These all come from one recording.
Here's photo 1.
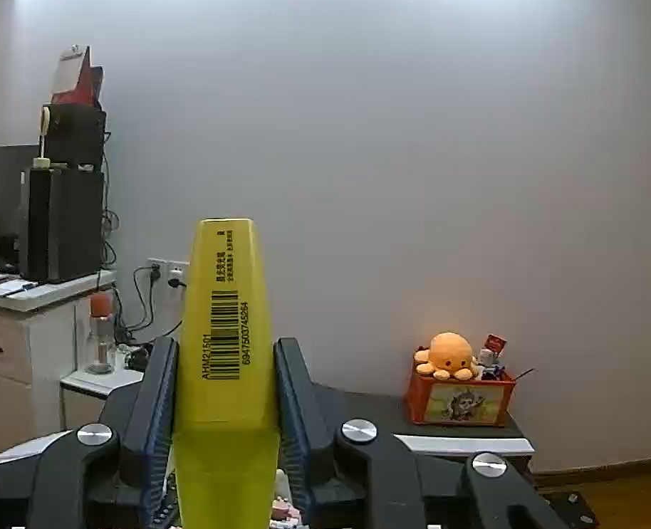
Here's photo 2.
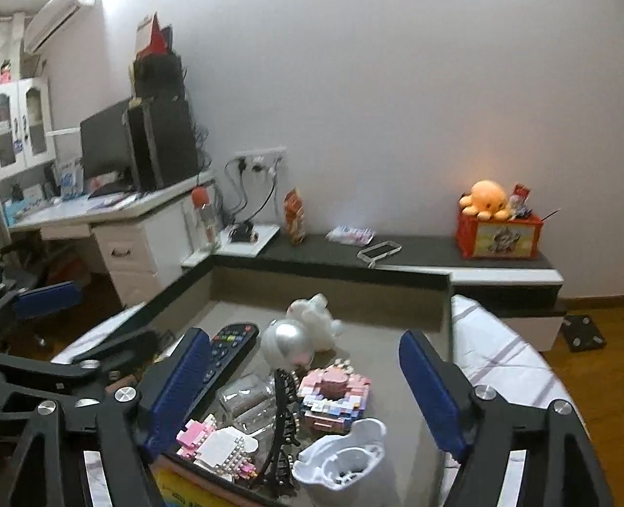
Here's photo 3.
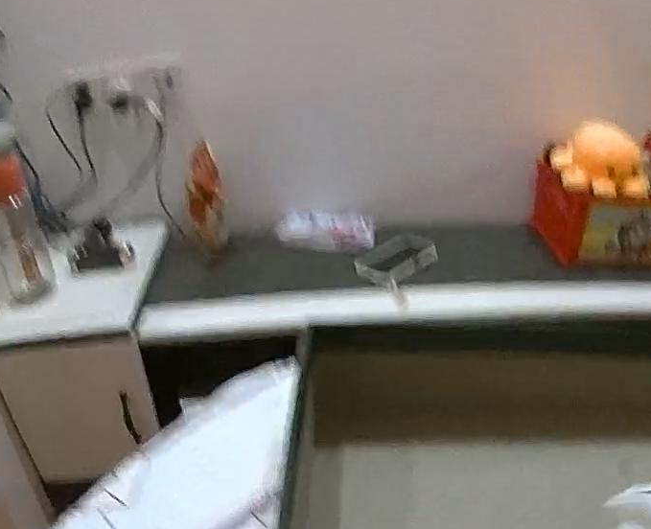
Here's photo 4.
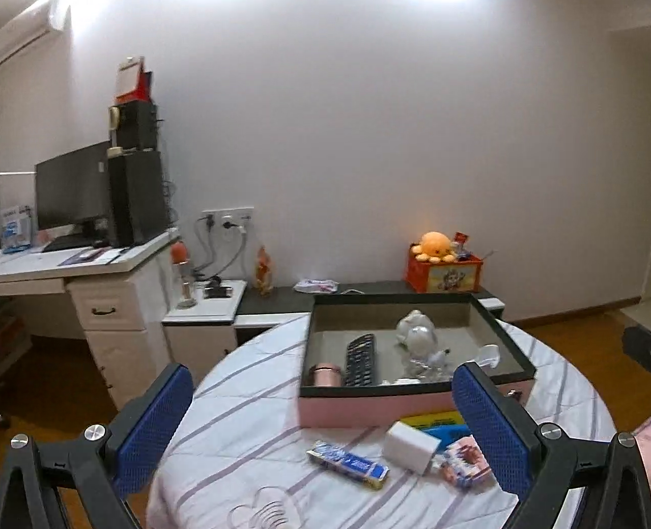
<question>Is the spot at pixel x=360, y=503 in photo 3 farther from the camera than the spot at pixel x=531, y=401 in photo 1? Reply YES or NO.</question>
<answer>NO</answer>
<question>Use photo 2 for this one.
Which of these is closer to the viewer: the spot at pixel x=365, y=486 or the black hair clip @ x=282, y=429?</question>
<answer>The spot at pixel x=365, y=486</answer>
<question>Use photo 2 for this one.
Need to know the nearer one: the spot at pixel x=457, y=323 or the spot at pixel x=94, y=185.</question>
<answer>The spot at pixel x=457, y=323</answer>
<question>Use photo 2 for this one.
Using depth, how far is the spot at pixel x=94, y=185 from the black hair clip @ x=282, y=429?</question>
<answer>1.95 m</answer>
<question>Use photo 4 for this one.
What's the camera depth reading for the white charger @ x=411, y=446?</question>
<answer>0.24 m</answer>
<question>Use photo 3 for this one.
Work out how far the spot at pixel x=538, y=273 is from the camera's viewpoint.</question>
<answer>1.06 m</answer>
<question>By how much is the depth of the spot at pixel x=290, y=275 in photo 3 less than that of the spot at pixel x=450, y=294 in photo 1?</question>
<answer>0.37 m</answer>
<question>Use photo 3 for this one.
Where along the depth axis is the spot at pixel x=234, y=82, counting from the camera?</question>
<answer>1.11 m</answer>
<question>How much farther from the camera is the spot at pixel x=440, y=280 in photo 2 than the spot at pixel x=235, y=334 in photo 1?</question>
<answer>0.15 m</answer>
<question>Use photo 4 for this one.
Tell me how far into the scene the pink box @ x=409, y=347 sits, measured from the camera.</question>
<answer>0.41 m</answer>
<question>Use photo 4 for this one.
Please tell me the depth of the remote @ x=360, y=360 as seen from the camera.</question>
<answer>0.39 m</answer>
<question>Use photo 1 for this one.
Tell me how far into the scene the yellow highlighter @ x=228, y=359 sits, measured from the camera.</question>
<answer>0.11 m</answer>
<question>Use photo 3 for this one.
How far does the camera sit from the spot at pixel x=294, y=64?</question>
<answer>1.11 m</answer>
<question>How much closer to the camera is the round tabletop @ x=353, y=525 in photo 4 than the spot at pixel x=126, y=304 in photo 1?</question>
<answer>1.28 m</answer>
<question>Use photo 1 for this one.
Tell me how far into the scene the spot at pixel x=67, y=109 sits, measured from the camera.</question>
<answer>1.13 m</answer>
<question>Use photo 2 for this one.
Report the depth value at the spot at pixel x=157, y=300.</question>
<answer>0.28 m</answer>
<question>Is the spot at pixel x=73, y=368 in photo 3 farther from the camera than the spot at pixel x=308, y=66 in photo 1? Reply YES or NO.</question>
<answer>NO</answer>
